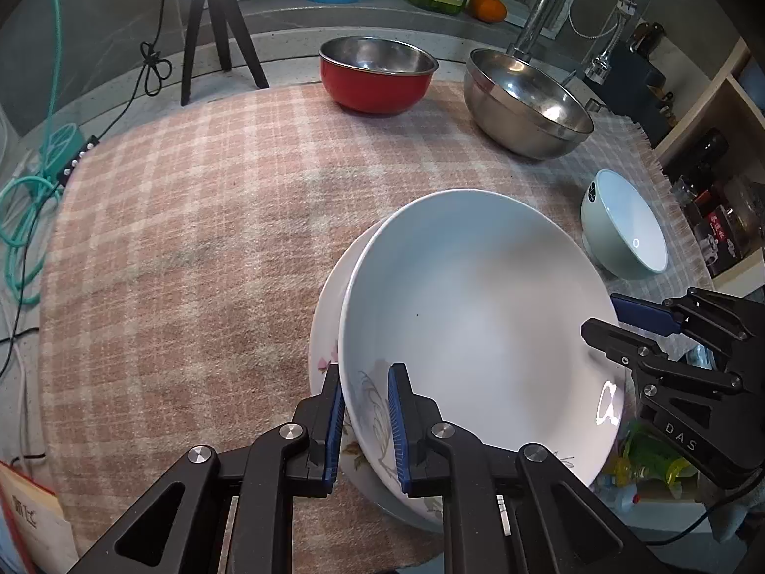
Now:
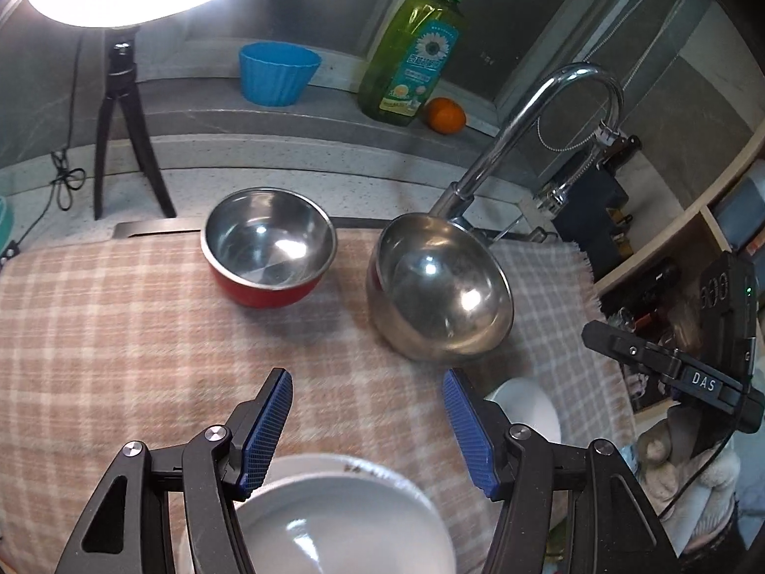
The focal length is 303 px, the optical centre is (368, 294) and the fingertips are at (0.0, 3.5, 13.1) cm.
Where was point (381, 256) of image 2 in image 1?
[478, 66]
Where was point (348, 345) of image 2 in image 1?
[461, 143]
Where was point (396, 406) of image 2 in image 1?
[516, 191]
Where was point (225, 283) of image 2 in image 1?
[346, 84]
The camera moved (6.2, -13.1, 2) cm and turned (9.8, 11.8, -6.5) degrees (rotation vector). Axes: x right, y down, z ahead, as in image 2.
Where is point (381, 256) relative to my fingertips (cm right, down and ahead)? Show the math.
Match in image 1: (478, 66)
Lens distortion: too large to triangulate
Depth by eye ≈ 24.5 cm
Right of the camera = (x − centre x) × depth / focal length = (381 − 368) × 24.5 / 303 = 1.1 cm
Down from the camera = (y − centre y) × depth / focal length = (256 − 294) × 24.5 / 303 = -3.1 cm
From the fingertips = (right, down, depth) − fingertips = (1.1, -3.1, 24.5) − (0.0, 3.5, 13.1) = (1.1, -6.6, 11.4) cm
Would the fingertips close on that exact spot? no
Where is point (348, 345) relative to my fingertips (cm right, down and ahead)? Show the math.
Match in image 1: (461, 143)
Lens distortion: too large to triangulate
Depth by eye ≈ 26.0 cm
Right of the camera = (x − centre x) × depth / focal length = (348 − 368) × 26.0 / 303 = -1.7 cm
Down from the camera = (y − centre y) × depth / focal length = (345 − 294) × 26.0 / 303 = 4.4 cm
From the fingertips = (right, down, depth) − fingertips = (-1.7, 4.4, 26.0) − (0.0, 3.5, 13.1) = (-1.7, 0.9, 12.9) cm
Would the fingertips close on that exact spot? no
